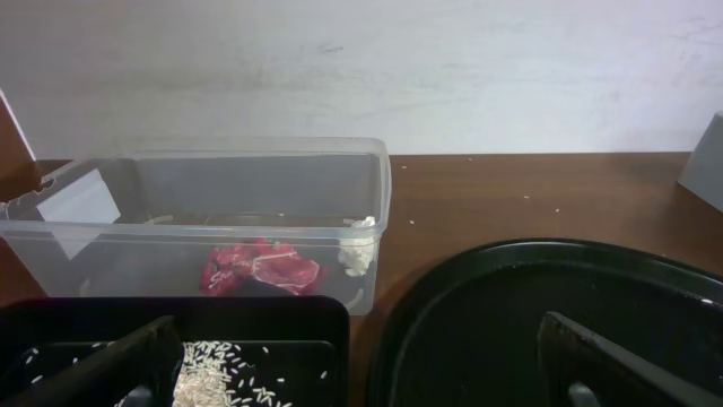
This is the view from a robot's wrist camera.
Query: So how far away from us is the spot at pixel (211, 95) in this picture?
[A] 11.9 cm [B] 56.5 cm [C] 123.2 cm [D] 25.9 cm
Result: B
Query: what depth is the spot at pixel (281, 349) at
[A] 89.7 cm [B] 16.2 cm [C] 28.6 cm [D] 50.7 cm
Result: C
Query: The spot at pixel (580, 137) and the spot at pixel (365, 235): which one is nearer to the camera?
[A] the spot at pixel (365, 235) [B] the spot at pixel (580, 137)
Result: A
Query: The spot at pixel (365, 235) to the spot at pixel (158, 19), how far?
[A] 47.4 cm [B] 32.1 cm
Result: A
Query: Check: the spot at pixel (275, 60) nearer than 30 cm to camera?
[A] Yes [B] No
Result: B
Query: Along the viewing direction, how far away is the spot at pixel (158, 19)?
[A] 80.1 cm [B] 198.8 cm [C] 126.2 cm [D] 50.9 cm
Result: D
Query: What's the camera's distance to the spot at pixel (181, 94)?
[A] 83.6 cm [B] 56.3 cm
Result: B
